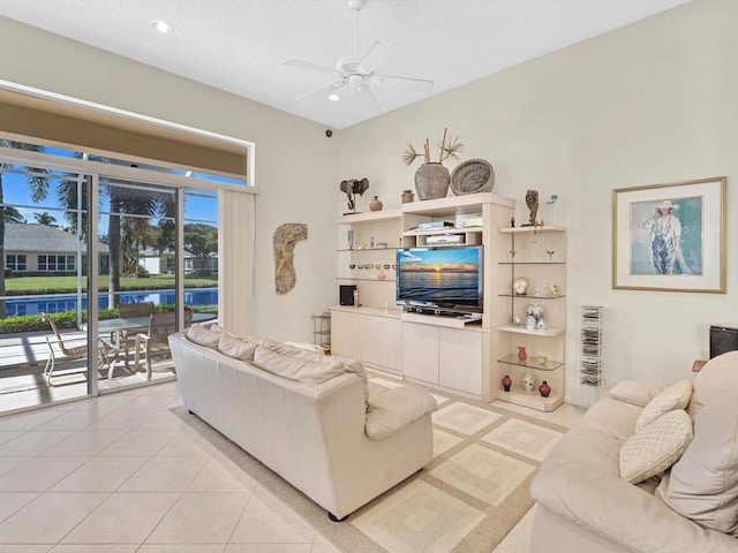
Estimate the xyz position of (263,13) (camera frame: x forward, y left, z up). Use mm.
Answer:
(3275, 890, 2222)

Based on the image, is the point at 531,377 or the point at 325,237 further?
the point at 325,237

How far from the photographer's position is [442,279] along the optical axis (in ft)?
13.8

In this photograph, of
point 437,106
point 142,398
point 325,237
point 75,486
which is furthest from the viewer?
point 325,237

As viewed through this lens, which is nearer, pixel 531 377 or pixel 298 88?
pixel 531 377

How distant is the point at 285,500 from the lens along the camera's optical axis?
7.49ft

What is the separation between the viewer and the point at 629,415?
2305 millimetres

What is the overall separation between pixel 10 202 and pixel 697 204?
594 cm

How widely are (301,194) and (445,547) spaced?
15.4 ft

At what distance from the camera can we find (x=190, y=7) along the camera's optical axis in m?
3.20

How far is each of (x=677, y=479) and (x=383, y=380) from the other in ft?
11.0

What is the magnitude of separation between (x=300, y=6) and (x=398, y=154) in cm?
235

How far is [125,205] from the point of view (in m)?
4.25

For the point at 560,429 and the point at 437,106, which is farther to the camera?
the point at 437,106

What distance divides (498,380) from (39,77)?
5193mm

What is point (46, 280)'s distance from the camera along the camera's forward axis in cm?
377

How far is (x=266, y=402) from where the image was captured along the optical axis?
229cm

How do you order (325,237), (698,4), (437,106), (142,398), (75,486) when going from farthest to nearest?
1. (325,237)
2. (437,106)
3. (142,398)
4. (698,4)
5. (75,486)

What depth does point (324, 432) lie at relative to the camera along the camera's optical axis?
1.93 meters

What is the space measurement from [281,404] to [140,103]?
12.2 ft

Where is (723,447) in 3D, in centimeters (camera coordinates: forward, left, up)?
(126, -115, -55)

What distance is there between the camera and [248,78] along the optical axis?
4445mm

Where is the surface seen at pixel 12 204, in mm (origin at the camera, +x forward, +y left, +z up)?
(3578, 3289, 664)
